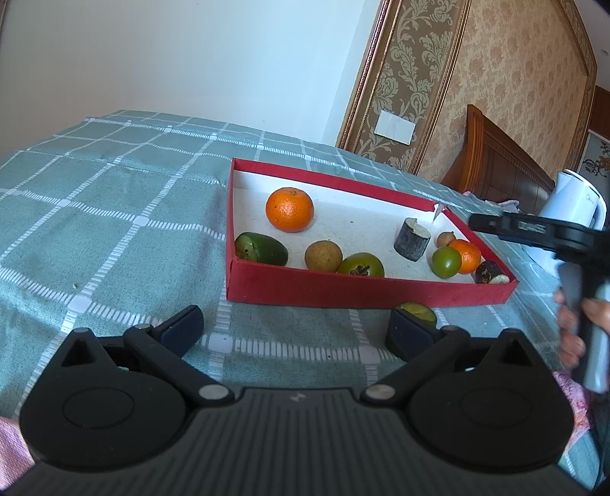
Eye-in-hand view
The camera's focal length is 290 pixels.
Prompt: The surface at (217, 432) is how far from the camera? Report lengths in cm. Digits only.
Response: 4.6

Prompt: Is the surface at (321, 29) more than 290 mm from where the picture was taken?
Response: Yep

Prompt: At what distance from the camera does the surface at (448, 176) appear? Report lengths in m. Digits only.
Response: 1.168

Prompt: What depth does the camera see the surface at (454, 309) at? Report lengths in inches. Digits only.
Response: 9.1

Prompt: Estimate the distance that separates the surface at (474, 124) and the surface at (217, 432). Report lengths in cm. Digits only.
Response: 137.7

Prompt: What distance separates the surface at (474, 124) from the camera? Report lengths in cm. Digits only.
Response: 101.0

